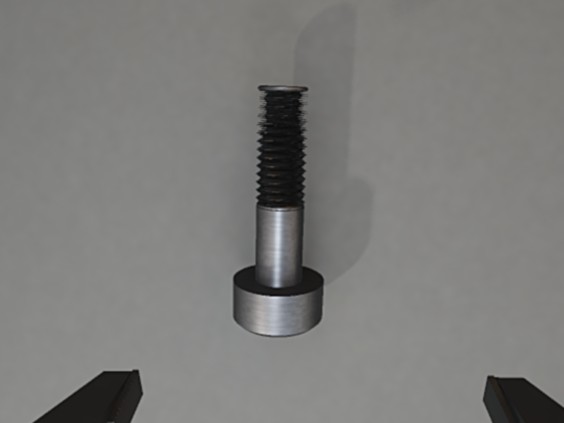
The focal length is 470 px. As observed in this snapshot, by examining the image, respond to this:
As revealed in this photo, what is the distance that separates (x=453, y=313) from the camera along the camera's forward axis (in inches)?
8.22

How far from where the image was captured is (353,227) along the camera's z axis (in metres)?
0.21

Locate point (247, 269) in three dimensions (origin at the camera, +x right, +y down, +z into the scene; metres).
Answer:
(-0.015, 0.025, 0.207)

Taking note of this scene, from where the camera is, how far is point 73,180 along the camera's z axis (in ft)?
0.73

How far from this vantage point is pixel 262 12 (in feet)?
0.63

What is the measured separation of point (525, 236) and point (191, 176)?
146 mm

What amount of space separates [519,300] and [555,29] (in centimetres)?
11.1

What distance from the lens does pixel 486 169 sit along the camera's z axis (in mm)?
193

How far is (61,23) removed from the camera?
207 millimetres

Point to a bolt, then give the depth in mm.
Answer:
(279, 229), 182 mm

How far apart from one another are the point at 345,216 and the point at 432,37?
0.08 m

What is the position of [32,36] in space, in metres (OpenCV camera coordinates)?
(-0.108, -0.076, 0.210)

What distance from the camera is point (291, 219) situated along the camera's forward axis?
0.18m

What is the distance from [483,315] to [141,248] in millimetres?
159

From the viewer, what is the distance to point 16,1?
20.8 centimetres
